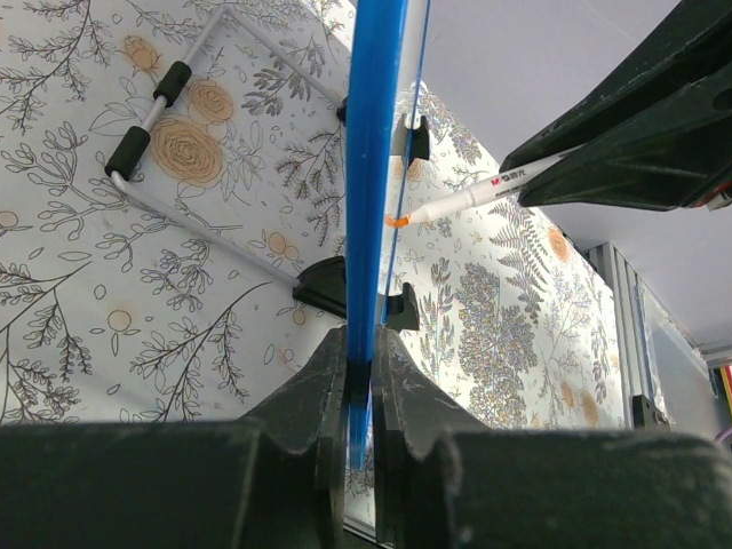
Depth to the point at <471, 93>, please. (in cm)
Depth: 50.4 cm.
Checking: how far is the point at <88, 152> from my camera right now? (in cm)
21.4 cm from the camera.
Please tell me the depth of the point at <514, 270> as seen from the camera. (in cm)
44.3 cm from the camera.
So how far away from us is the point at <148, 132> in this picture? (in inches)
I'd estimate 9.2 in.
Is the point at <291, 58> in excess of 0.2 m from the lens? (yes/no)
Yes.
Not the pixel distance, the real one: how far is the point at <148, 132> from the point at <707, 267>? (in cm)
About 70.3 cm, straight-line.
